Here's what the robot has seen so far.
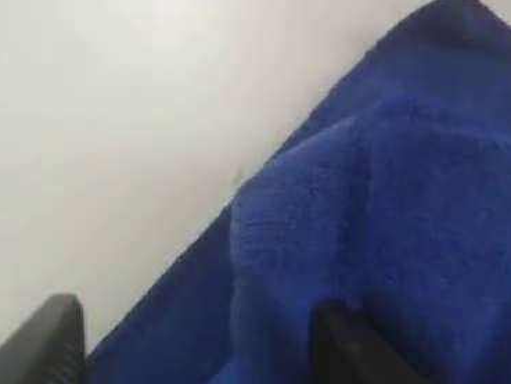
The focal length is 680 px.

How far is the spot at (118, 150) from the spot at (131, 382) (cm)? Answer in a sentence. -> Taking depth into account, the spot at (118, 150) and the spot at (131, 382) are 7.5 centimetres apart.
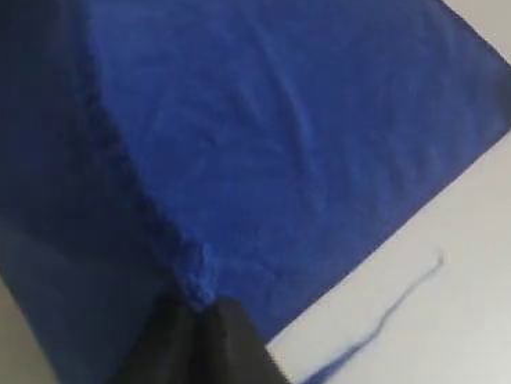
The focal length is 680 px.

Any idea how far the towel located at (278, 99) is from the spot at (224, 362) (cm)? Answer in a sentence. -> The distance of the towel located at (278, 99) from the spot at (224, 362) is about 39.9 centimetres.
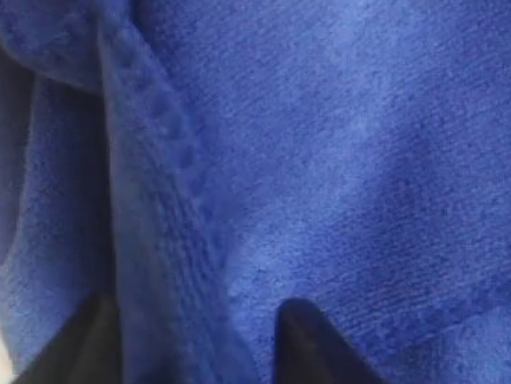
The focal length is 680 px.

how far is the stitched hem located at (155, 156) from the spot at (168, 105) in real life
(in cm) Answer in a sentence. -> A straight line from the spot at (168, 105) to the stitched hem located at (155, 156) would be 0.9 centimetres long.
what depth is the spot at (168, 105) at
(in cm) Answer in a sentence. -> From the lens, the spot at (168, 105) is about 10.6 centimetres away.
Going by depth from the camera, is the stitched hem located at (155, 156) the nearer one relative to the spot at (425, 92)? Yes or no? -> Yes.
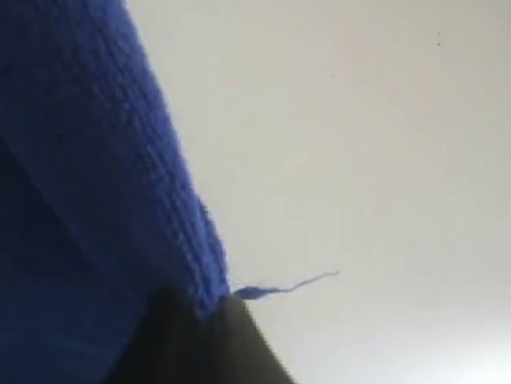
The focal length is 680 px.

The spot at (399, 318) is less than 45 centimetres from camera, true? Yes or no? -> Yes.
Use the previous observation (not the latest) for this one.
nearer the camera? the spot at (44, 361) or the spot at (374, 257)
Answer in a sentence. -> Out of the spot at (44, 361) and the spot at (374, 257), closest to the camera is the spot at (44, 361).
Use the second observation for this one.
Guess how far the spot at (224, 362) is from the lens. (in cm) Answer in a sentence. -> The spot at (224, 362) lies at roughly 9.3 centimetres from the camera.
